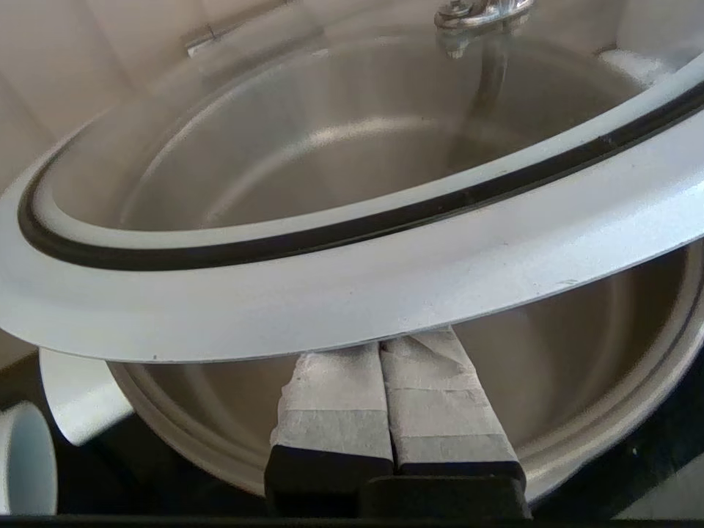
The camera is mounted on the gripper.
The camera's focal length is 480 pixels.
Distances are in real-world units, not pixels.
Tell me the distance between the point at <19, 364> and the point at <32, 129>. 18.7 cm
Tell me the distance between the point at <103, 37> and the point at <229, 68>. 9.7 cm
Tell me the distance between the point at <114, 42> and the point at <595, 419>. 39.8 cm
